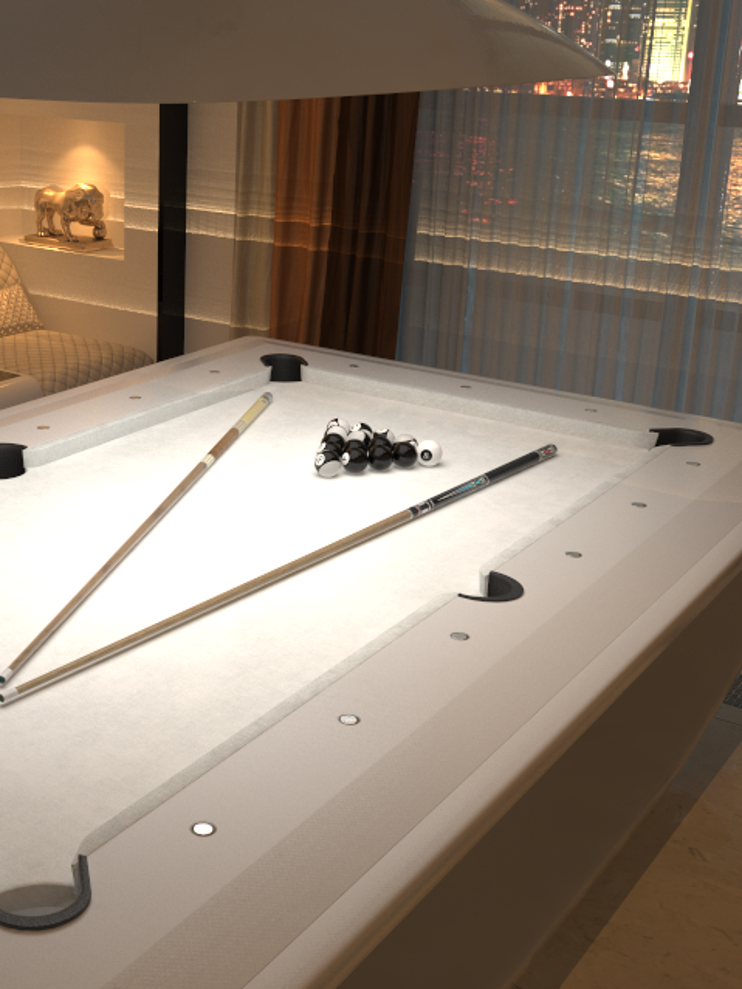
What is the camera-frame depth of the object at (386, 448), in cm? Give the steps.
Edges: (314, 460), (440, 446)
Real size across the line of sight ≈ 27.6 cm
Apparent size = √((440 - 314)² + (460 - 446)²) = 127 px
Focal length ≈ 1370 px
Depth = focal length × real size / apparent size = 1370 × 27.6 / 127 = 297.7 cm
